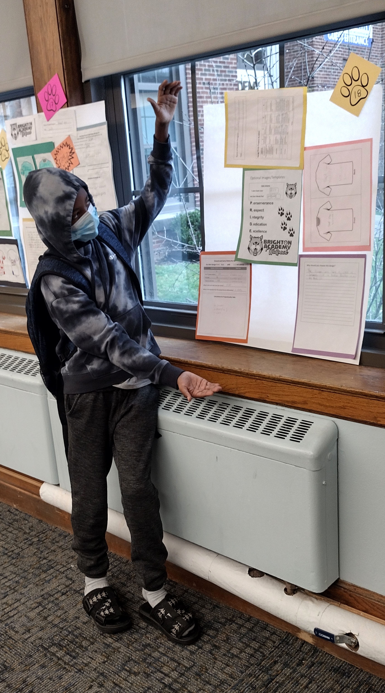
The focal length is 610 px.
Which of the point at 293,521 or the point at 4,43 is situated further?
the point at 4,43

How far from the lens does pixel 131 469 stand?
1750 millimetres

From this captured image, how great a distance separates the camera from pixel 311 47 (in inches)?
63.8

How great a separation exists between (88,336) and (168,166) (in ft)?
1.97

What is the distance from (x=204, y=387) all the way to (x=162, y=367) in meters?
0.12

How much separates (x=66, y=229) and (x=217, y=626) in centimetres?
123

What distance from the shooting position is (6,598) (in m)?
2.03

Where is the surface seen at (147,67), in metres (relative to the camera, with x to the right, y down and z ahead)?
(-0.14, -0.89, 1.95)

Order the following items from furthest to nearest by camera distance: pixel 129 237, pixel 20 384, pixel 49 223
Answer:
pixel 20 384 → pixel 129 237 → pixel 49 223

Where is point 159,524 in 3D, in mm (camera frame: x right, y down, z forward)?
(-98, 531, 1804)

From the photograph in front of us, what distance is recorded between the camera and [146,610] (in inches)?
73.3

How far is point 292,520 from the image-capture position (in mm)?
1581

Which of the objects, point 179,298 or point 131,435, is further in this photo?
point 179,298

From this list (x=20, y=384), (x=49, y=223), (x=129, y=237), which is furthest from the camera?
(x=20, y=384)

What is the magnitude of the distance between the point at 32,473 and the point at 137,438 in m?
0.85

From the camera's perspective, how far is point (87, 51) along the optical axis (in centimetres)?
204

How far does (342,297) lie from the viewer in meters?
1.63

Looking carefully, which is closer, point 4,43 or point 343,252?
point 343,252

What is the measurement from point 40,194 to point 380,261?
90 centimetres

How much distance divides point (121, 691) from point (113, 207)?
149cm

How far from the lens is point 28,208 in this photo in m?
1.59

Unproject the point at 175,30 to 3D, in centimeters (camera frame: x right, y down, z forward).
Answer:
(-5, -90, 176)

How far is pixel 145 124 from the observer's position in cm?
211
